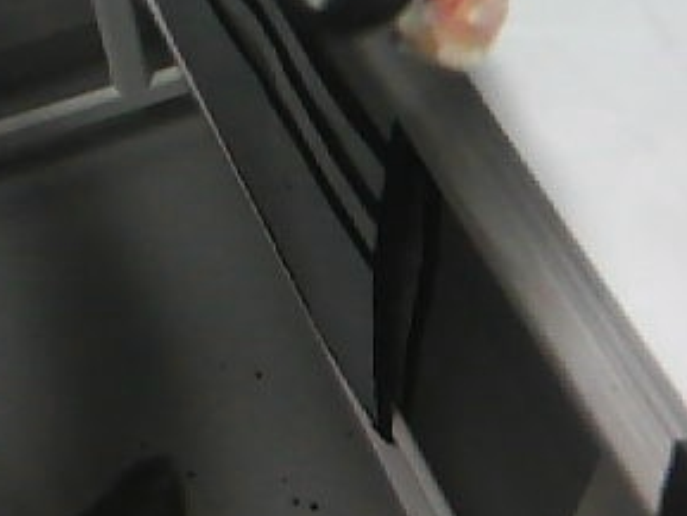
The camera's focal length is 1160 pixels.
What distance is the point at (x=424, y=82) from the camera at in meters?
about 0.280 meters
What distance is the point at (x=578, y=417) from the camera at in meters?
about 0.250 meters
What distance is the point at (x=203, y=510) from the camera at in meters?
about 1.104 meters
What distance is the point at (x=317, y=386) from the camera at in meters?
about 1.161 meters
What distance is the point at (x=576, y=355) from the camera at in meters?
about 0.244 meters
